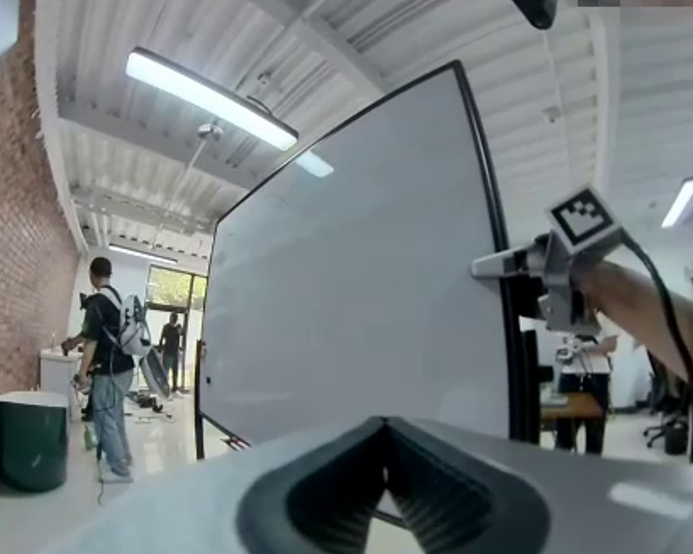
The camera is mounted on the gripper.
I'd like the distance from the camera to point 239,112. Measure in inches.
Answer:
~47.6 inches.
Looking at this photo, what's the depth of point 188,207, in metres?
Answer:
~2.635 metres.
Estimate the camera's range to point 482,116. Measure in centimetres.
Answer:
~153.1 centimetres.
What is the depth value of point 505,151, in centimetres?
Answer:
~179.6 centimetres.
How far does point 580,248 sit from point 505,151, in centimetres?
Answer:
~220.7 centimetres.
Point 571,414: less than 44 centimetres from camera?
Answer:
No.
